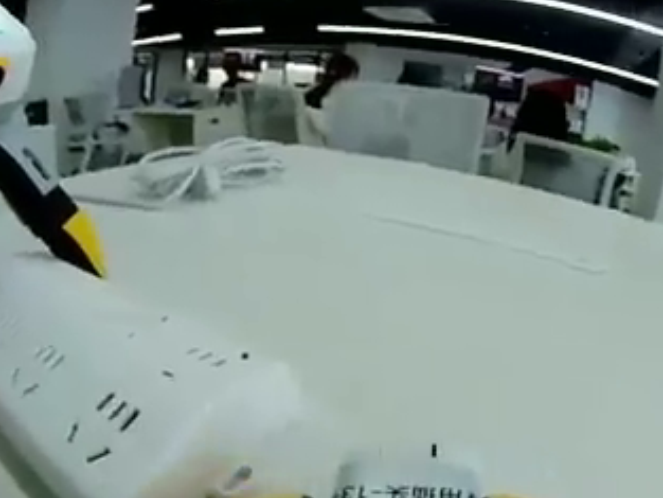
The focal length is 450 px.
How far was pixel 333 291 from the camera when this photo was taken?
0.287 m

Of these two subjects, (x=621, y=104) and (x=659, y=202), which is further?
(x=621, y=104)

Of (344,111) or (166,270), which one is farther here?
(344,111)

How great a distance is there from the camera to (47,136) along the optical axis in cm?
179.3

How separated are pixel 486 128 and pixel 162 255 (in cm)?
102.6

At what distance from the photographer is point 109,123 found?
319.2cm

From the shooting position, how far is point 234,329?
229 millimetres

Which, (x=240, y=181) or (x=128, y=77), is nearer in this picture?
(x=240, y=181)

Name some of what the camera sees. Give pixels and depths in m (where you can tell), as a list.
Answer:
- power strip [111, 407]: 0.120 m
- coiled white cord [195, 168]

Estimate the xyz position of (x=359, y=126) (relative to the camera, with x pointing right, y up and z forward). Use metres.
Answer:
(0.078, 0.386, 1.368)

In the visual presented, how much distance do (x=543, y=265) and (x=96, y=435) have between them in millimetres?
383

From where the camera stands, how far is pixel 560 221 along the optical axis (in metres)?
0.587

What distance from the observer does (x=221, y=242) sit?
364 millimetres

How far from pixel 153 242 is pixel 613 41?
5179mm

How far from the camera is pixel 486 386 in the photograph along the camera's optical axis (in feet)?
0.640

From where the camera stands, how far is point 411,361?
213 millimetres

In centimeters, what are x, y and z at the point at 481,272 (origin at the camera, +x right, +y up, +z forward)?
(12.1, -1.7, 34.7)

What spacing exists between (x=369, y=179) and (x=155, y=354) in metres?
0.598
